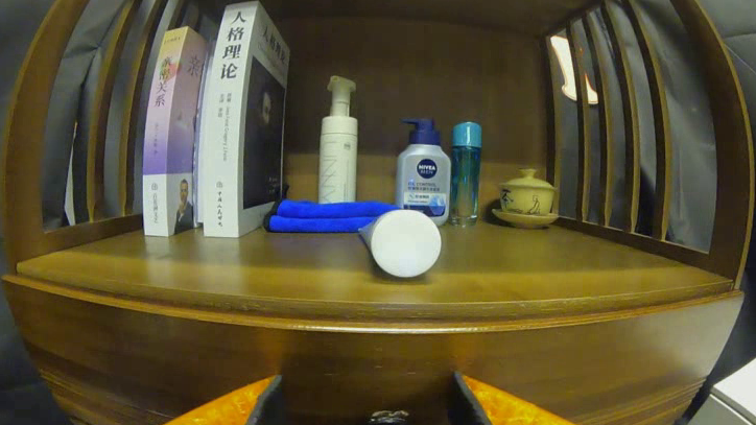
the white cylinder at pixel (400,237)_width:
0.037 m
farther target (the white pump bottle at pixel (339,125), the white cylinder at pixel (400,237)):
the white pump bottle
